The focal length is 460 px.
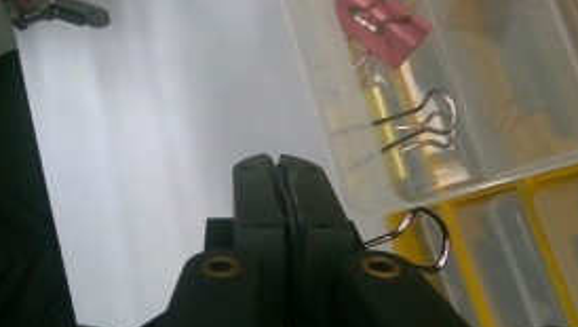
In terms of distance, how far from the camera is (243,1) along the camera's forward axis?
46.2 centimetres

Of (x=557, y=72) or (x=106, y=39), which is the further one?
(x=106, y=39)

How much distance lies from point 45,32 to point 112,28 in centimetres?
6.9

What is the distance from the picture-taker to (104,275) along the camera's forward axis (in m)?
0.40

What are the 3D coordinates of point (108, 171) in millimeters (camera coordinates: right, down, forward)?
(-172, 8, 421)

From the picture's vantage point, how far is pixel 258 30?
0.46 meters

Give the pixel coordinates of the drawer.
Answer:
(319,66)

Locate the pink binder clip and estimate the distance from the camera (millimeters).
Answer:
[382, 20], 217 millimeters

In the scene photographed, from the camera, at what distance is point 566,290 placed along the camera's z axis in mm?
219

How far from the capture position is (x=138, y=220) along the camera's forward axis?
0.41 m

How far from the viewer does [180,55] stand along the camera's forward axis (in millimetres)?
447

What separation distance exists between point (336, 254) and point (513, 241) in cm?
18.5

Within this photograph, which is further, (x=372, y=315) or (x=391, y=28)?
(x=391, y=28)

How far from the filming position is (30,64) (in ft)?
1.42

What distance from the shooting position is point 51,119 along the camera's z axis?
42.5 cm

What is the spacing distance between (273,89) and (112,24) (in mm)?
174

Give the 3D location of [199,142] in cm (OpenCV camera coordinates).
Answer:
(-8.6, -2.0, 43.3)

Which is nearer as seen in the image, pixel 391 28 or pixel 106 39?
pixel 391 28

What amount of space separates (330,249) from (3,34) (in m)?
1.31
